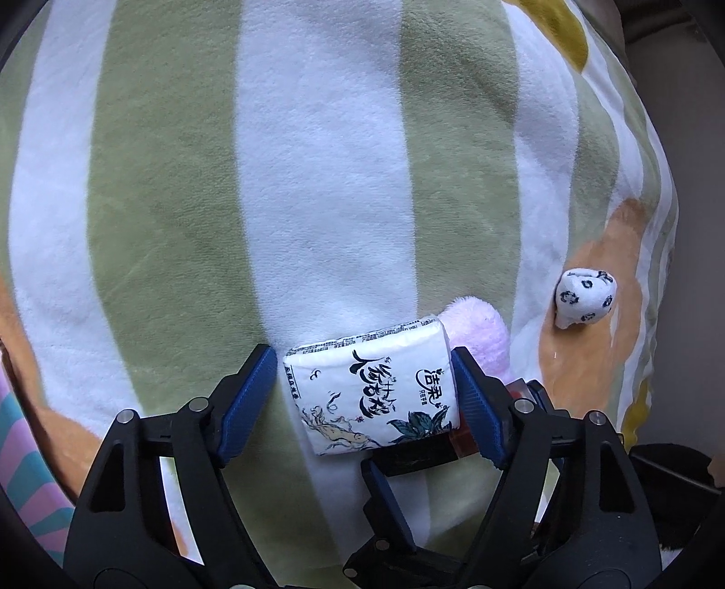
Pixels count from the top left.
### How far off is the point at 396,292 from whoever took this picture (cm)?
11.4 centimetres

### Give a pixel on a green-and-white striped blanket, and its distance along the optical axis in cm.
180,203, 8.4 centimetres

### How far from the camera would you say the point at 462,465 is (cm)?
14.8 centimetres

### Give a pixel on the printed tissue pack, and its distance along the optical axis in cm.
371,389, 9.3 centimetres

